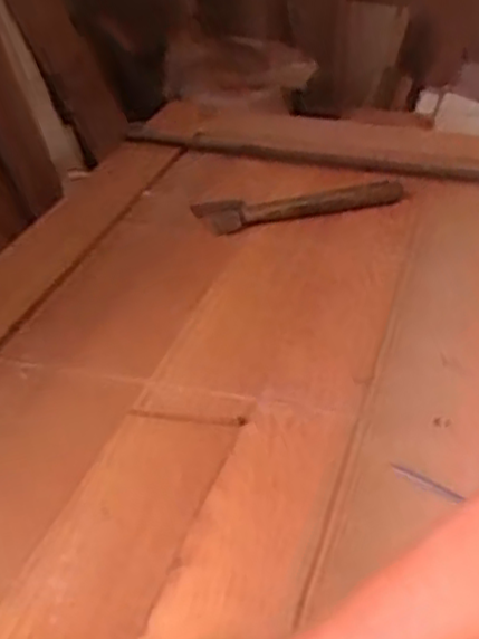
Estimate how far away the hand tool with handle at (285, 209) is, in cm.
125.7
